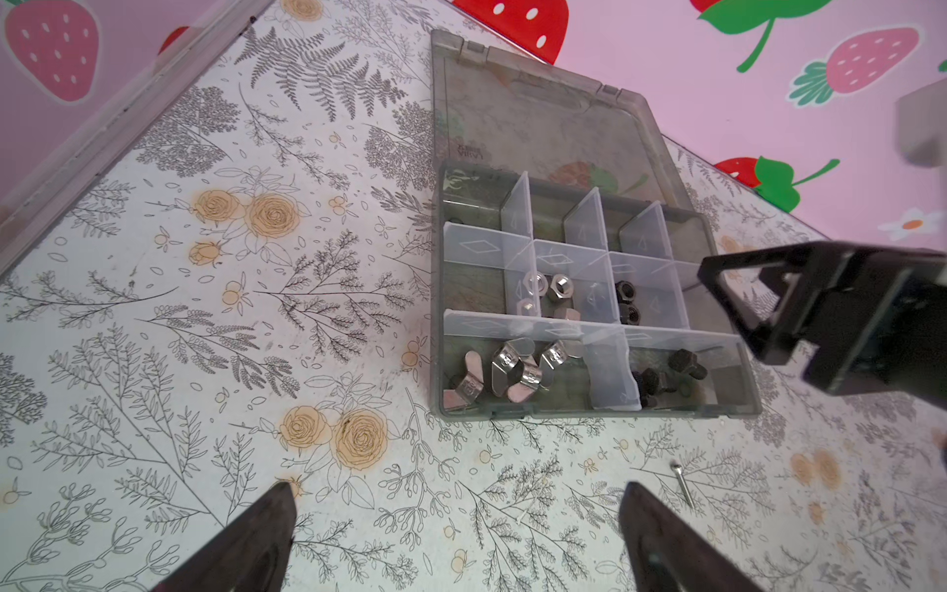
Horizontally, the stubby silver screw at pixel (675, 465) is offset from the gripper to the right.
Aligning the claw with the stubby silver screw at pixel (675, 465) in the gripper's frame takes 19.5 cm right and 16.9 cm down.
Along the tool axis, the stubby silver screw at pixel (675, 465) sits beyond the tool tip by 14.6 cm.
